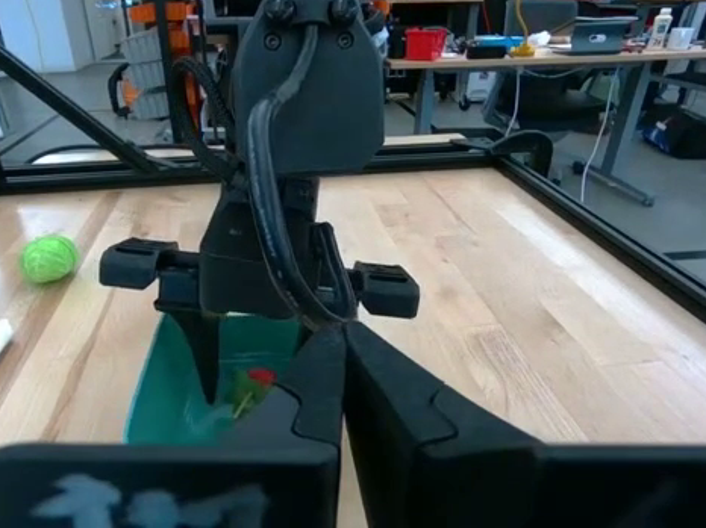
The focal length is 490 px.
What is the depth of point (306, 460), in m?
0.034
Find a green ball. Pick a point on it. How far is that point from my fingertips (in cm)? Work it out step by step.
Where the fingertips would meet: pixel (338, 341), depth ≈ 10.9 cm
Green ball: pixel (49, 257), depth ≈ 46.2 cm
Forward = object depth - fingertip depth = 46.2 - 10.9 = 35.3 cm
Right of the fingertips ≈ -23.8 cm
Down from the fingertips ≈ -1.8 cm
Distance = √(forward² + right² + down²) = √(35.3² + (-23.8)² + (-1.8)²) = 42.6 cm
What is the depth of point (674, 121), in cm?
338.9
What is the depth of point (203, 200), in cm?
65.0
